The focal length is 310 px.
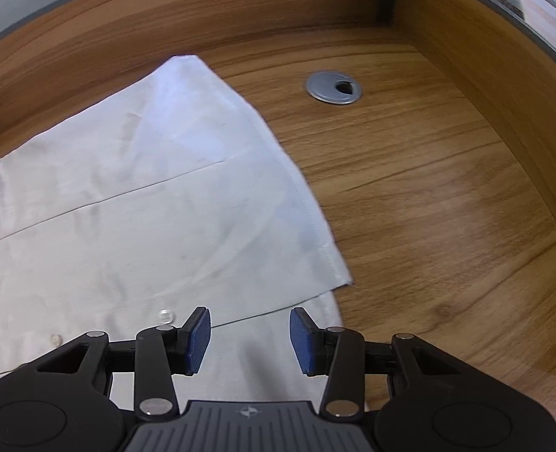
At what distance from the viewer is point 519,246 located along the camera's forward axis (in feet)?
0.769

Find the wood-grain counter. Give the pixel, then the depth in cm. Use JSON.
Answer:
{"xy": [450, 216], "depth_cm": 25.4}

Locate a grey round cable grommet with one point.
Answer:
(333, 87)

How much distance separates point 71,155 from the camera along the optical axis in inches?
11.14

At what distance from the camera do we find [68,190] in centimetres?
26.1

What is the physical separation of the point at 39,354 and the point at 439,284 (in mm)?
320

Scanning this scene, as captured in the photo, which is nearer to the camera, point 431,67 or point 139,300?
point 139,300

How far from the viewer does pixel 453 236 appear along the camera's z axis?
246 millimetres

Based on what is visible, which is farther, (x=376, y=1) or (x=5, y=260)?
(x=376, y=1)

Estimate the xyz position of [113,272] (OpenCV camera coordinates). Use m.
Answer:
(-0.125, 0.035, 0.222)

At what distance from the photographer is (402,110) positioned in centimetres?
31.5

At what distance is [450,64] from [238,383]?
44.2 centimetres

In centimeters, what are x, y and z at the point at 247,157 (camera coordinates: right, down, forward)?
(-2.6, -6.0, 27.5)

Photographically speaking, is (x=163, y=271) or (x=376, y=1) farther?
(x=376, y=1)

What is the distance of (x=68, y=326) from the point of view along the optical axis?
0.651 feet

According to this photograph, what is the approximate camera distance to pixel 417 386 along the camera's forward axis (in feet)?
0.204

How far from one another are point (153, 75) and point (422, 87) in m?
0.327

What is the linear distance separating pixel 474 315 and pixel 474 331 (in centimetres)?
1.2

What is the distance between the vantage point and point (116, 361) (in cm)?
7.9
